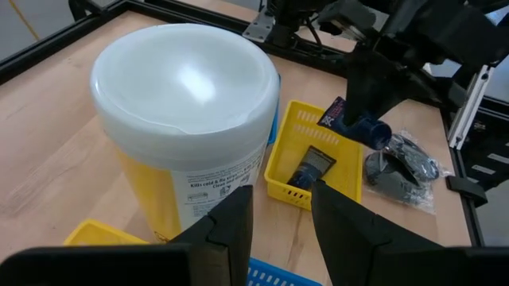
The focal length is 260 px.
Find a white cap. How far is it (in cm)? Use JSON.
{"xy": [184, 82], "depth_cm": 13.9}
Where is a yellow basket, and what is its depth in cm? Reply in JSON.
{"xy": [301, 134], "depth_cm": 40.6}
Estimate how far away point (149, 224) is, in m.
0.225
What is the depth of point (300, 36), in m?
0.585
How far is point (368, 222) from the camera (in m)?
0.070
